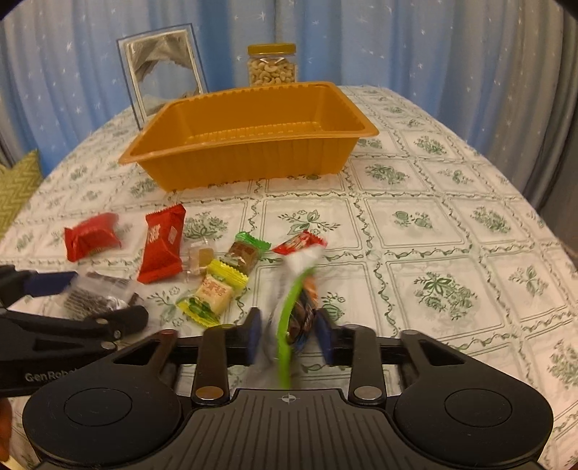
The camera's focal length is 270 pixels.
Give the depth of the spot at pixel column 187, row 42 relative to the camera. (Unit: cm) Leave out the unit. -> 42.5
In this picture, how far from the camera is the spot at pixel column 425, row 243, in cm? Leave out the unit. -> 21.5
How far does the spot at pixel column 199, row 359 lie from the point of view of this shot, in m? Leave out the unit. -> 0.070
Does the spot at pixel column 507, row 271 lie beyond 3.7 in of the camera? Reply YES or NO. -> YES
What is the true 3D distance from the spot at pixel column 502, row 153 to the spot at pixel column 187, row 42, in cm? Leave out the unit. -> 124.8
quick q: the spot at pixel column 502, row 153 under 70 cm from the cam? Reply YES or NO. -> NO
